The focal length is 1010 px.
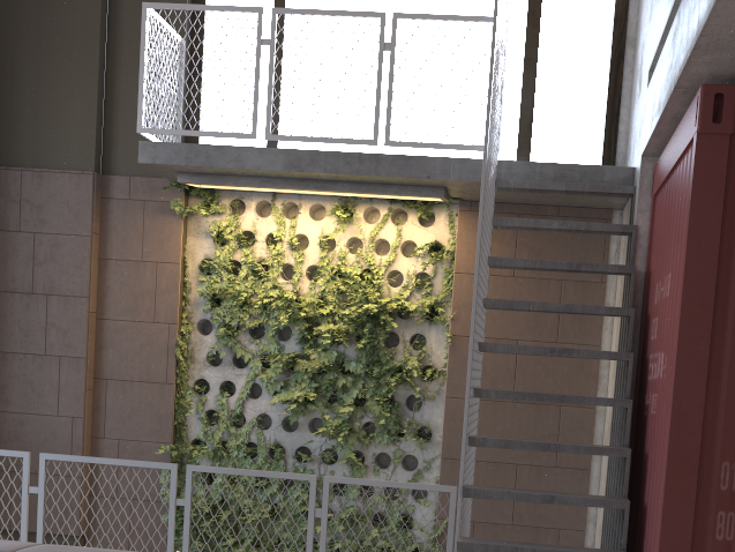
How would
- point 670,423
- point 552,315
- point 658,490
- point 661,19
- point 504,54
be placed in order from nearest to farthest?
point 670,423
point 658,490
point 661,19
point 504,54
point 552,315

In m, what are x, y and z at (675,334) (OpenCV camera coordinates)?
(1.63, 0.30, 5.29)

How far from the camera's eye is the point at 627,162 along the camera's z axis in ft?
26.9

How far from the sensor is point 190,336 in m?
8.79

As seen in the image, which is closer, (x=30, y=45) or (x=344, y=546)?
(x=344, y=546)

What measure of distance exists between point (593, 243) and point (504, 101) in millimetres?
1394

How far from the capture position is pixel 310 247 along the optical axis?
870 cm

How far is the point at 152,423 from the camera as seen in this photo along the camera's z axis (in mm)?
8630

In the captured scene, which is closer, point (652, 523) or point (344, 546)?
point (652, 523)

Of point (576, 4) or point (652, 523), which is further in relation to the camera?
point (576, 4)

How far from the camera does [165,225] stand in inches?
345

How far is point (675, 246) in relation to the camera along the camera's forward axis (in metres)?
5.62

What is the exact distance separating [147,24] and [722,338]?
16.4 ft

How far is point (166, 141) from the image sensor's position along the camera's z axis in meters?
8.53

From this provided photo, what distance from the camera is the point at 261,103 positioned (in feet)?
29.2

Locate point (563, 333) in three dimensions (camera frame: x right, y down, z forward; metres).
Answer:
(1.58, 0.45, 8.11)

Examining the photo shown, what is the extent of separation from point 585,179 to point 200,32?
358 centimetres

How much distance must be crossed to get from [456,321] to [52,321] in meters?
3.38

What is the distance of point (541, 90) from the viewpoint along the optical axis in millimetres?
8538

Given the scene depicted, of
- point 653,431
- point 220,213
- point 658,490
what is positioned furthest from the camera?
point 220,213

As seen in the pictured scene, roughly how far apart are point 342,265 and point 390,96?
1.57 metres

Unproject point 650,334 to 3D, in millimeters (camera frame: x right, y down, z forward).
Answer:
(1811, 362, 6431)

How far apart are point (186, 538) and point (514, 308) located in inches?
102
